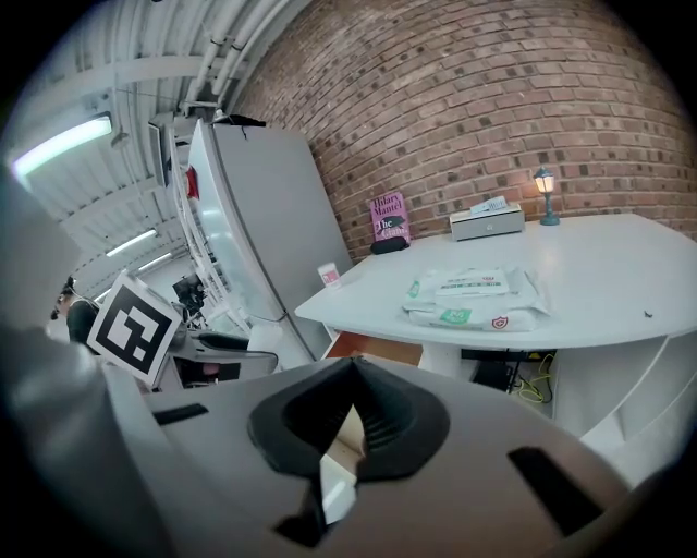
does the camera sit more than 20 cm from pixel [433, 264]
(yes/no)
yes

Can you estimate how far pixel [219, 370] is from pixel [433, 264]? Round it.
approximately 47 cm

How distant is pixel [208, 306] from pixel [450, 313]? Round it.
approximately 459 cm

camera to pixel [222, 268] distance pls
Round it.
approximately 75 cm

